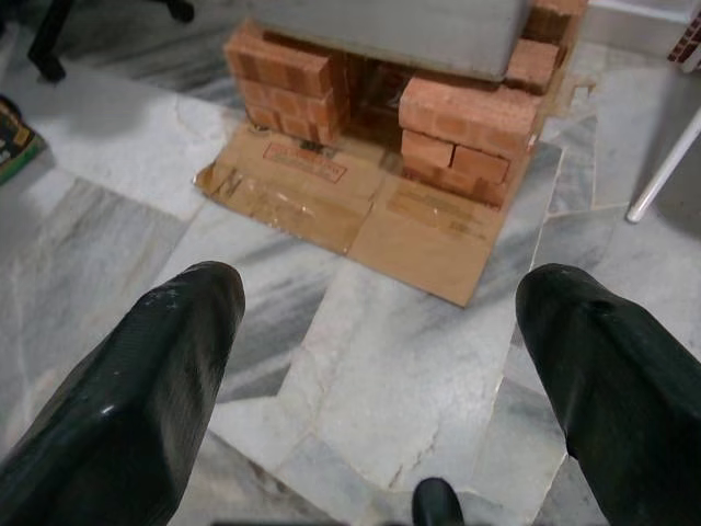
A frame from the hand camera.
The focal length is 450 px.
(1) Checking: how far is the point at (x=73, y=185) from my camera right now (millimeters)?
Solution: Somewhere near 951 millimeters.
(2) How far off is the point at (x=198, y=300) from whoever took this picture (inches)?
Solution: Its depth is about 3.0 inches.
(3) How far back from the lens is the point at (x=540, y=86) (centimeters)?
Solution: 68.9 centimeters.
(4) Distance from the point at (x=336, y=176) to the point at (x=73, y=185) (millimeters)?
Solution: Roughly 567 millimeters.
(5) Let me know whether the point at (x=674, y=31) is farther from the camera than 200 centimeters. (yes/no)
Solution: No
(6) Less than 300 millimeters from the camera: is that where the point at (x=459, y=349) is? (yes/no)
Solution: No
